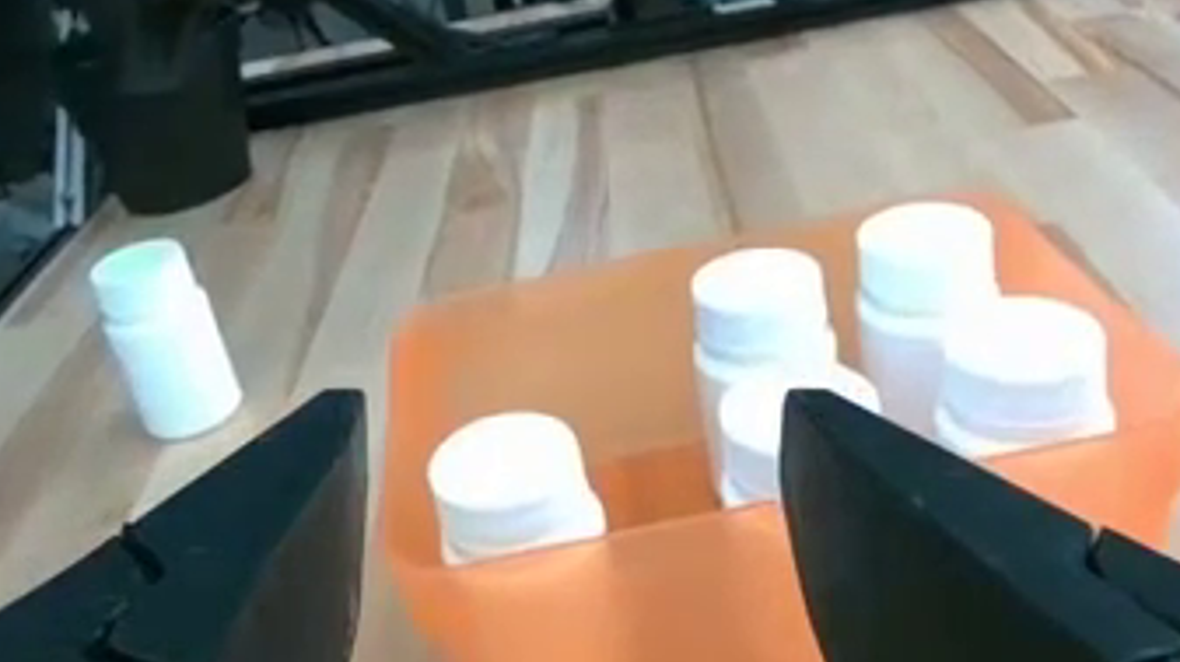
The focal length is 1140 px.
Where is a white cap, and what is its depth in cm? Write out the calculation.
Location: (929, 239)
Opposite edges: (861, 263), (993, 254)
Span in the image = sqrt((993 - 861)^2 + (263 - 254)^2) = 132 px
Actual span: about 3.1 cm
Depth = focal length * actual span / span in the image = 1140 * 3.1 / 132 = 26.8 cm
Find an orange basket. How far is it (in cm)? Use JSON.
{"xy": [611, 635], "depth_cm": 25.4}
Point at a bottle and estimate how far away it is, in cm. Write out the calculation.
Location: (159, 320)
Opposite edges: (128, 245), (202, 431)
Span in the image = sqrt((202 - 128)^2 + (431 - 245)^2) = 200 px
Actual span: about 7.7 cm
Depth = focal length * actual span / span in the image = 1140 * 7.7 / 200 = 43.9 cm
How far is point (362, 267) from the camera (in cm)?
54.7
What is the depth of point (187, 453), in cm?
43.5
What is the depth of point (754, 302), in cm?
25.7
